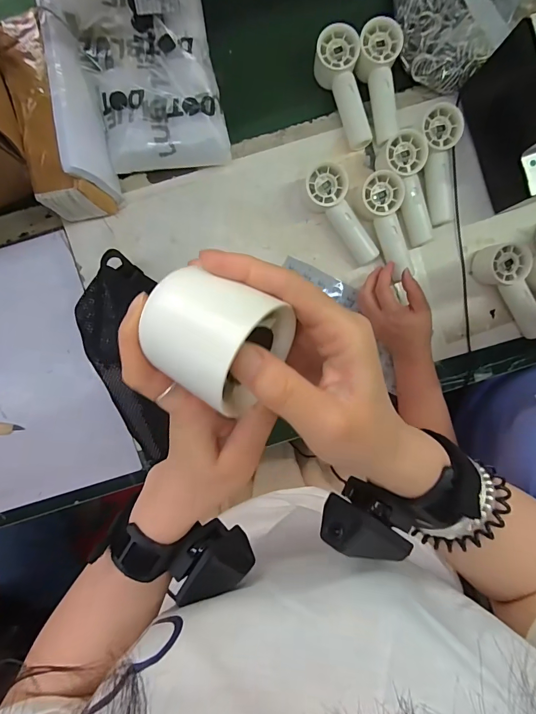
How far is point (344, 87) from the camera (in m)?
0.507
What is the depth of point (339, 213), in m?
0.511
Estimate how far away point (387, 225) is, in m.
0.517
